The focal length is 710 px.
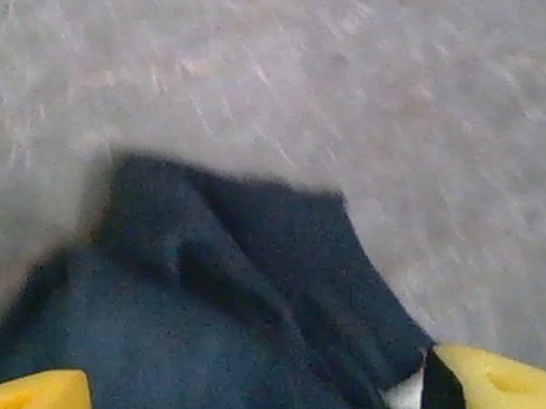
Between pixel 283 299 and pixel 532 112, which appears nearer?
pixel 283 299

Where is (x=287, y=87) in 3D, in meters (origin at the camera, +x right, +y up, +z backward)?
(0.005, 0.040, -0.242)

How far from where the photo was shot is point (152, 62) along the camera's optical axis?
216 millimetres

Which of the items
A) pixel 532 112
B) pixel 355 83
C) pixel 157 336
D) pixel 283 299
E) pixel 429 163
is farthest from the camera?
pixel 532 112

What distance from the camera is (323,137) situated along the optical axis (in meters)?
0.252

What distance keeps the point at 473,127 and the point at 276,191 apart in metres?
0.096

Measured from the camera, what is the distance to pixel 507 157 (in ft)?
0.984

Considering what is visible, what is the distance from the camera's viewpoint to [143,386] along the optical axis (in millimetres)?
203

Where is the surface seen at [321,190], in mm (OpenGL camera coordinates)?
(17, 5, -254)

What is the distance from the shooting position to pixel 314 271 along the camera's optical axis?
0.250 meters

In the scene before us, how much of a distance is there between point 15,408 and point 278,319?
0.154m

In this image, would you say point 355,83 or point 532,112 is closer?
point 355,83

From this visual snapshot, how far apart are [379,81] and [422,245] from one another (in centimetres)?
6.7

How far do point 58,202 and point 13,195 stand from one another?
0.013 m

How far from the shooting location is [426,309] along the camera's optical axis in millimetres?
286

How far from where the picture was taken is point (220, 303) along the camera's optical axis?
217 mm

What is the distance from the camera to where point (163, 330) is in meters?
0.205

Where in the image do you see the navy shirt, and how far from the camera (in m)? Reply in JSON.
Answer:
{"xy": [218, 318], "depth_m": 0.215}
